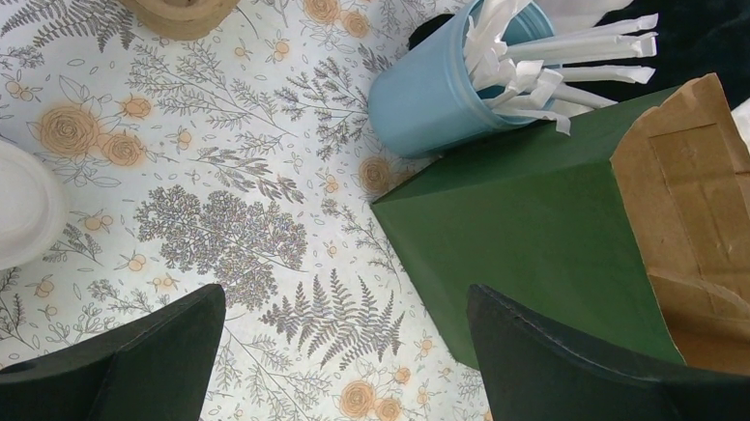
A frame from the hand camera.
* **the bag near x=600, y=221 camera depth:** 214mm
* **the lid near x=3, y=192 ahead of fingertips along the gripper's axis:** 125mm
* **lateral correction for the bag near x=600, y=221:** Right by 130mm
